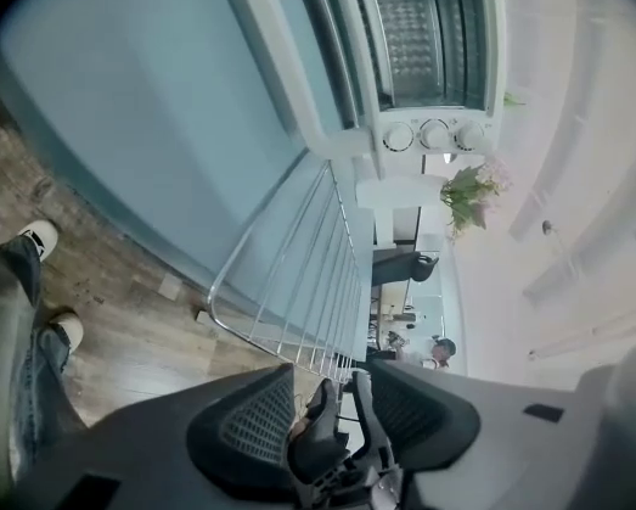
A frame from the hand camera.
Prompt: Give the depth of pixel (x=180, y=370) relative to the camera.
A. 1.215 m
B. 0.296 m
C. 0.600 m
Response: C

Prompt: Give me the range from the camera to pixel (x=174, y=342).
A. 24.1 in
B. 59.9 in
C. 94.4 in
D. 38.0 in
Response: A

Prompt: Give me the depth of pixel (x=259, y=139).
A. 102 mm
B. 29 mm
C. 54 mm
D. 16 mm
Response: A

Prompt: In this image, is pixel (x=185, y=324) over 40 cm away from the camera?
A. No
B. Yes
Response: B

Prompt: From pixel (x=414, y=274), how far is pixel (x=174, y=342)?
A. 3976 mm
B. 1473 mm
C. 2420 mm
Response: B

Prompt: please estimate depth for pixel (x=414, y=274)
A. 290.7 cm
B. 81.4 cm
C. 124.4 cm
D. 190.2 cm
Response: C

